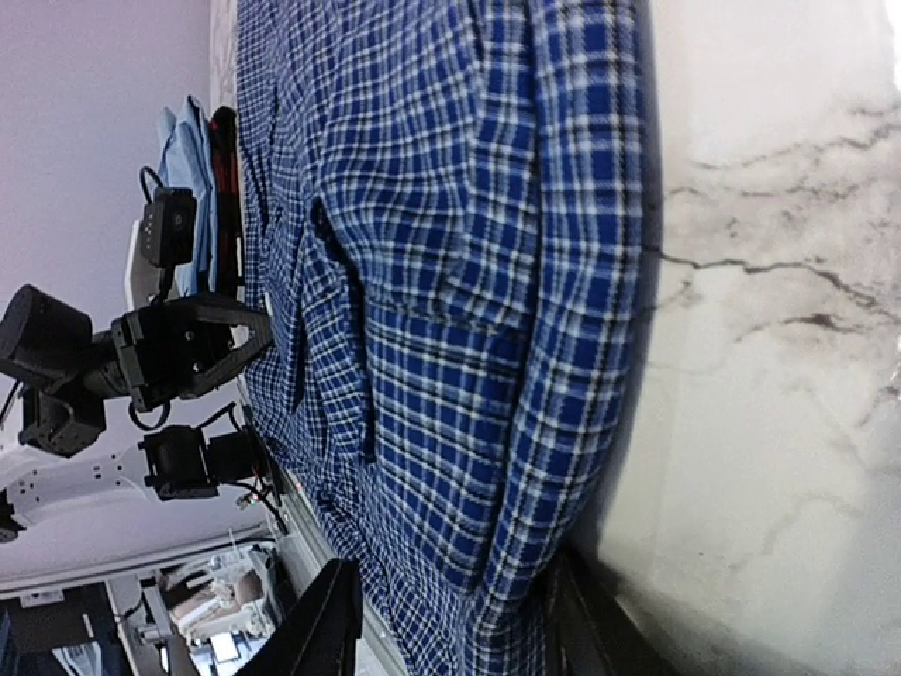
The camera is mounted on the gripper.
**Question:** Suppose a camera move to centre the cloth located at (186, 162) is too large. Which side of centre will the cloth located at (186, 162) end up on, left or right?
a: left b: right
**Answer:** b

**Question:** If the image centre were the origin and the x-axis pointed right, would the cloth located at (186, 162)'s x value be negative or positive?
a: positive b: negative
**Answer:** b

